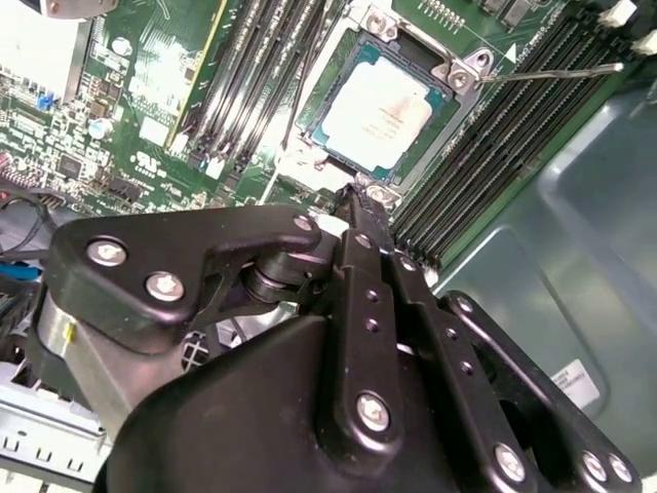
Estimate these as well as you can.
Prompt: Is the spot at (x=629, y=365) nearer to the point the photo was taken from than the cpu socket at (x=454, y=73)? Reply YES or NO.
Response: YES

